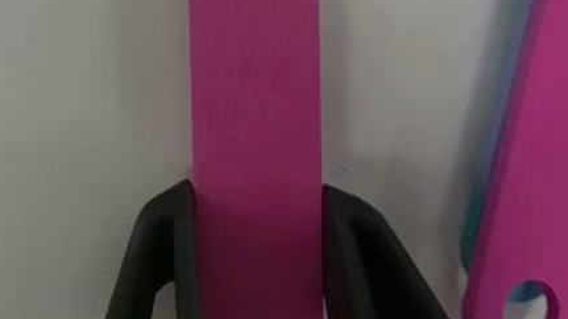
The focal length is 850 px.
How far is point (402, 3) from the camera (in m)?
0.133
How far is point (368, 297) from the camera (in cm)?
9.9
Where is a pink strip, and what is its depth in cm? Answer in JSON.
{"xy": [253, 46], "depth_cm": 11.0}
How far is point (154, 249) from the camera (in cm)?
10.8
